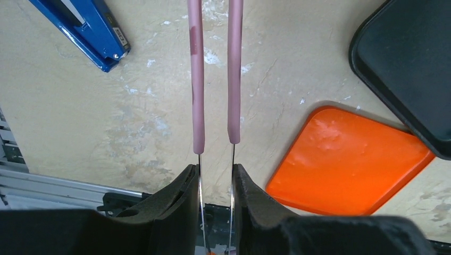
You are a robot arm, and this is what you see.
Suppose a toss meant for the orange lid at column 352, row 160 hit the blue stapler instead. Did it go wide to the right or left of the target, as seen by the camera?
left
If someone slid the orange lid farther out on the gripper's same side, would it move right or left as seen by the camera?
right
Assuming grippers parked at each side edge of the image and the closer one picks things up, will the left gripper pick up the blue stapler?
yes
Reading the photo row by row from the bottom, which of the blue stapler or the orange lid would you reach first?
the orange lid
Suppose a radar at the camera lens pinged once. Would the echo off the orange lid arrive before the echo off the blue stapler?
no
